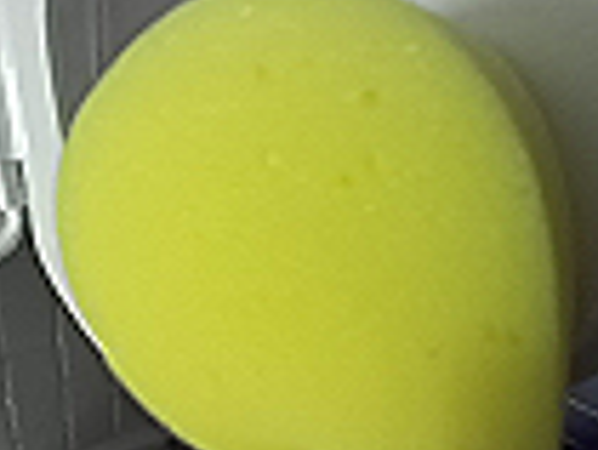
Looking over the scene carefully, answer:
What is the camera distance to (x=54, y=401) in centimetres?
89.8

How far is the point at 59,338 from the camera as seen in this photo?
34.28 inches

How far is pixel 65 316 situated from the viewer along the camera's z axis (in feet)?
2.82

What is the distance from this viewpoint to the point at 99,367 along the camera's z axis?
93.2 centimetres

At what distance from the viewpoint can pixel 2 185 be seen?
0.44 metres

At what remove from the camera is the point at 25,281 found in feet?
2.64

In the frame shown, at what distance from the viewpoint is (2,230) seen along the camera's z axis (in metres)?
0.46

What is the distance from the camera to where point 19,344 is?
2.722 ft

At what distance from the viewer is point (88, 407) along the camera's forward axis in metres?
0.95
